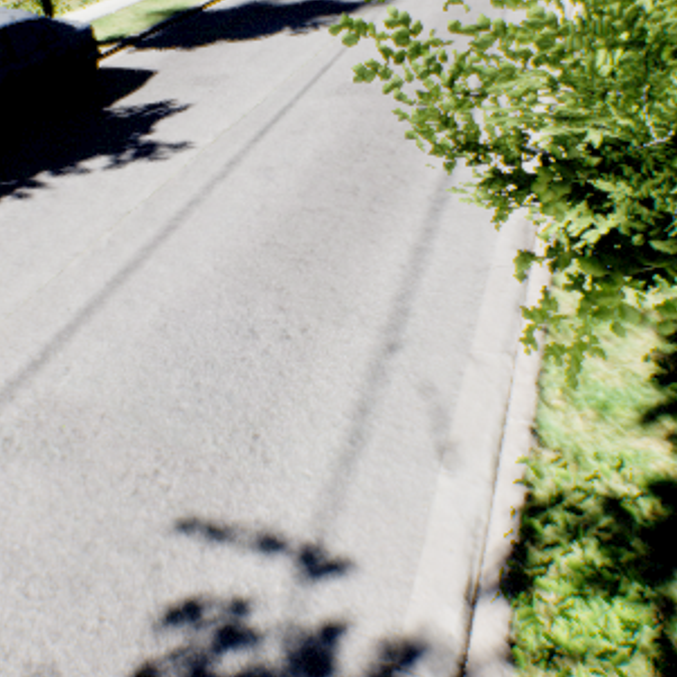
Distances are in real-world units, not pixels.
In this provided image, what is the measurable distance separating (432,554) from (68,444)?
2.57 meters

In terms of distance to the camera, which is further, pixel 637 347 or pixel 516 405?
pixel 637 347

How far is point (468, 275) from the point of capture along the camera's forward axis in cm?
693

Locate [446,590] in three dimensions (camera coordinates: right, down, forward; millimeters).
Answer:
(554, 1323, 4444)

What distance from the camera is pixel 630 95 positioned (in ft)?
7.37

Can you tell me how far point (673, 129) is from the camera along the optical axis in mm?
2315

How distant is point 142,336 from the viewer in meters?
6.20

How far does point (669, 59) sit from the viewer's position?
254 centimetres

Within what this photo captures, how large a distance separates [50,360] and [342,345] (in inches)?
96.2

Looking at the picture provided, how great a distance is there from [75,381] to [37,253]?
2.29 meters

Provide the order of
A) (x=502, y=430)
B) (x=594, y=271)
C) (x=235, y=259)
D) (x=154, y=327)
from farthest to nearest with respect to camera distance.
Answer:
1. (x=235, y=259)
2. (x=154, y=327)
3. (x=502, y=430)
4. (x=594, y=271)

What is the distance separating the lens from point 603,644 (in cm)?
411

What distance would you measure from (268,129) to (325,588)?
7.15 m

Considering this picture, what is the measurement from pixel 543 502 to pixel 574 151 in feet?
7.92

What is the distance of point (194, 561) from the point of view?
453cm

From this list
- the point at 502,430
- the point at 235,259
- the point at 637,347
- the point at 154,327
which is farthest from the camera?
the point at 235,259

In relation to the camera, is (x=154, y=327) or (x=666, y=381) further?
(x=154, y=327)

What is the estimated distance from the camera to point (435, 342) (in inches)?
242

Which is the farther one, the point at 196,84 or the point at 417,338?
the point at 196,84

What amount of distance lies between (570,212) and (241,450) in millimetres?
2924

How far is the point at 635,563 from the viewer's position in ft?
14.3

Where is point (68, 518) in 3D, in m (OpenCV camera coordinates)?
(-1.74, 1.11, 4.73)

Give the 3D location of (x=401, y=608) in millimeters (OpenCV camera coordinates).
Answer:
(302, 1398, 4351)
